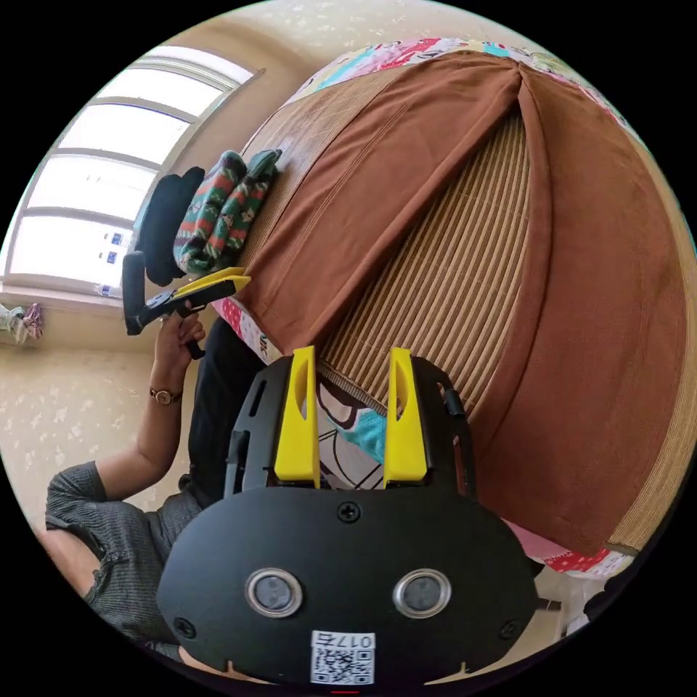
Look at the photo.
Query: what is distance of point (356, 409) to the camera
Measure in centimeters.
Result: 17.9 cm
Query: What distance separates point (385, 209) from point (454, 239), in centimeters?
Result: 7.9 cm
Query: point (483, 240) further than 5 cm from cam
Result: yes
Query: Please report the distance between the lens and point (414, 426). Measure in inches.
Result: 2.9 in
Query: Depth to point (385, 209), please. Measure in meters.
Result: 0.171 m
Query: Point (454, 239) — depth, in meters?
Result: 0.135 m
